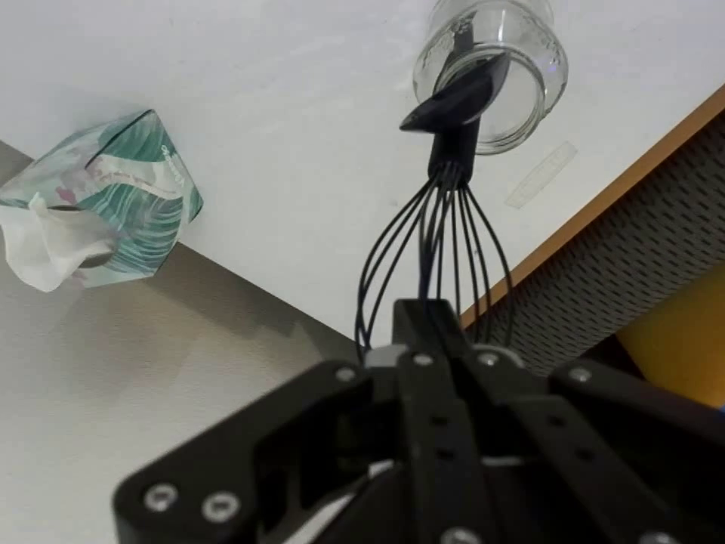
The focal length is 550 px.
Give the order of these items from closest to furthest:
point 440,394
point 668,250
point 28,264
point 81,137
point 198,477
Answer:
point 198,477 → point 440,394 → point 28,264 → point 81,137 → point 668,250

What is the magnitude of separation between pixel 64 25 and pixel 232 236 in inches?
10.43

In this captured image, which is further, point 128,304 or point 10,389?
point 128,304

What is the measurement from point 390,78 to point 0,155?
2.253 ft

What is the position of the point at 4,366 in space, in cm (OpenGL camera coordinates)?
(-44.9, -11.9, -66.9)

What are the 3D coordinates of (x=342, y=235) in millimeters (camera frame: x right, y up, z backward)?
(-22, 40, -608)

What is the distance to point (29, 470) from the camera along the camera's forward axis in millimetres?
623

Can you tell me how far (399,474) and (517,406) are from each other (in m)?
0.026

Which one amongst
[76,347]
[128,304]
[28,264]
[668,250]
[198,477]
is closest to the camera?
[198,477]

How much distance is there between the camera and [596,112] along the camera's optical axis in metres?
0.484

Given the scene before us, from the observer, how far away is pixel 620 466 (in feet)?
0.289

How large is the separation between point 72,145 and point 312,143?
23.0 centimetres

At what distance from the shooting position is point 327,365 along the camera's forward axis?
12.1cm

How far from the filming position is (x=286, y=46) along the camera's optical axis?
0.492m

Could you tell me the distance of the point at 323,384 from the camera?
0.377 ft

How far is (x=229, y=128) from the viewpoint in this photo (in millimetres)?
550

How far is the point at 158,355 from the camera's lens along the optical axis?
0.795 meters

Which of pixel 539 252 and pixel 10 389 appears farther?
pixel 10 389

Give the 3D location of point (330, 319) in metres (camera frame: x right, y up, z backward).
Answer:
(-0.040, -0.059, -0.688)

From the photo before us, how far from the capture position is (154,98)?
54.5 cm

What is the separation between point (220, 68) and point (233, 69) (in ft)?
0.043

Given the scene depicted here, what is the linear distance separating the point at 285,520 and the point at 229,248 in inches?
22.31
